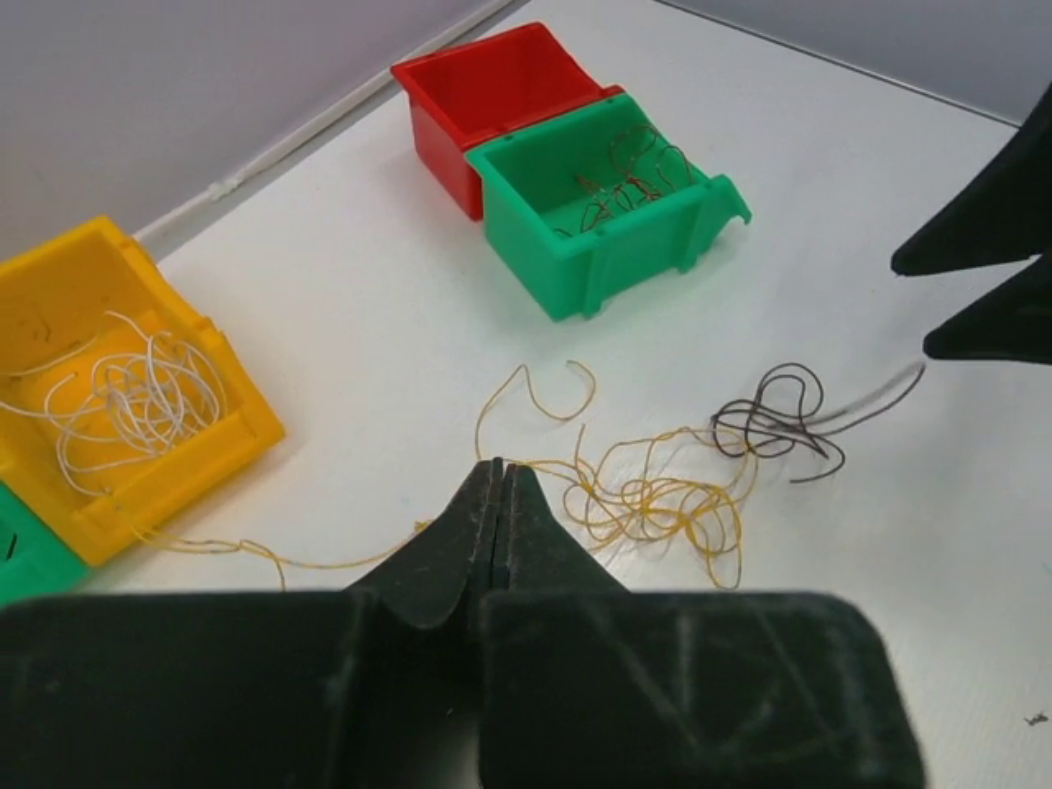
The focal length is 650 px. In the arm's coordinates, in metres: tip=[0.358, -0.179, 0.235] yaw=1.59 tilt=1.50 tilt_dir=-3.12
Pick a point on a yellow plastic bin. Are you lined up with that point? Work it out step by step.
Yellow plastic bin: at (59, 288)
Going straight down, the gripper lands at: (524, 683)
Gap right in the picture ≈ -0.290 m
Gap up in the picture ≈ 0.216 m
Picture right, in the arm's axes = (cos(yaw), sin(yaw)) = (cos(1.59), sin(1.59)) = (-0.019, 1.000)
Picture up, in the arm's axes = (-sin(yaw), cos(yaw)) = (-1.000, -0.019)
Move = gap right × picture right + gap up × picture up = -0.290 × (-0.019, 1.000) + 0.216 × (-1.000, -0.019) = (-0.210, -0.294) m
New position = tip + move = (0.358, -0.179) + (-0.210, -0.294) = (0.148, -0.473) m
Distance to move = √((-0.210)² + (-0.294)²) = 0.361 m
Lined up (within 0.02 m)? 0.361 ≥ 0.02, so no
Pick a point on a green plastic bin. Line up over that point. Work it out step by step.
Green plastic bin: at (571, 263)
Going straight down, the gripper lands at: (524, 683)
Gap right in the picture ≈ 0.031 m
Gap up in the picture ≈ 0.234 m
Picture right, in the arm's axes = (cos(yaw), sin(yaw)) = (cos(1.59), sin(1.59)) = (-0.019, 1.000)
Picture up, in the arm's axes = (-sin(yaw), cos(yaw)) = (-1.000, -0.019)
Move = gap right × picture right + gap up × picture up = 0.031 × (-0.019, 1.000) + 0.234 × (-1.000, -0.019) = (-0.235, 0.027) m
New position = tip + move = (0.358, -0.179) + (-0.235, 0.027) = (0.123, -0.152) m
Distance to move = √((-0.235)² + 0.027²) = 0.237 m
Lined up before the move (within 0.02 m)? 0.237 ≥ 0.02, so no
